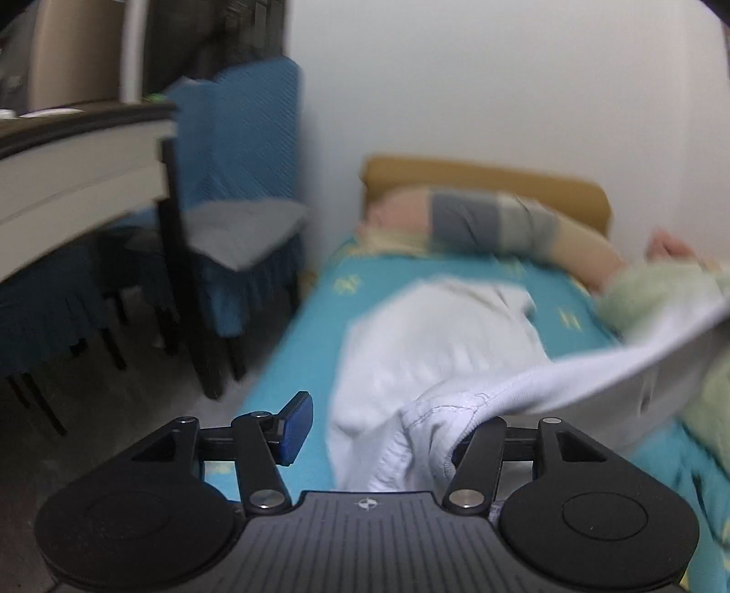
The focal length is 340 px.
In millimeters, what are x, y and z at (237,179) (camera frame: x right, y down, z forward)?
(-430, -453, 1004)

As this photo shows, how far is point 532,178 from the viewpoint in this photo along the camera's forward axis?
0.904 m

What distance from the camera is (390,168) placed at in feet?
3.130

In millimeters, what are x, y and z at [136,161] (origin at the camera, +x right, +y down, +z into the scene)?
(-416, -278, 458)

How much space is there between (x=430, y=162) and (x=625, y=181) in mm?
728

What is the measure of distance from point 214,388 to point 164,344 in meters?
0.343

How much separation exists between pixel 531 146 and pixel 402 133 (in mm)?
435

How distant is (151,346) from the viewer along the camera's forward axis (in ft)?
3.456

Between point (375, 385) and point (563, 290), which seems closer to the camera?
point (375, 385)

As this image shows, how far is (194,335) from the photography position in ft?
2.522

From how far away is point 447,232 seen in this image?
0.692 m

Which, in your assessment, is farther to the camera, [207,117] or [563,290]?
[207,117]

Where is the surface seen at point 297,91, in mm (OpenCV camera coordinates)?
(-211, -673, 840)

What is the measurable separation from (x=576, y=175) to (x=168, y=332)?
4.816 feet

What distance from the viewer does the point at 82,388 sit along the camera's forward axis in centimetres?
83.8

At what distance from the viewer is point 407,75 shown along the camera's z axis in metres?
0.903

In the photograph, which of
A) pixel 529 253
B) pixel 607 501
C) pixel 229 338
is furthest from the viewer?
pixel 229 338

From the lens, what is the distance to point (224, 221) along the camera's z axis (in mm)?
816

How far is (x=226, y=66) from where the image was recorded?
1.056 metres

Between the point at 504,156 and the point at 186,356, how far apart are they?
1.247 m

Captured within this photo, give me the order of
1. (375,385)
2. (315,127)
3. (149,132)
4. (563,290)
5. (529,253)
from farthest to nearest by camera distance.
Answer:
(315,127) → (529,253) → (563,290) → (149,132) → (375,385)

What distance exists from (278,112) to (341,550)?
42.96 inches

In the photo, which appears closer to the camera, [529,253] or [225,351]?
[529,253]
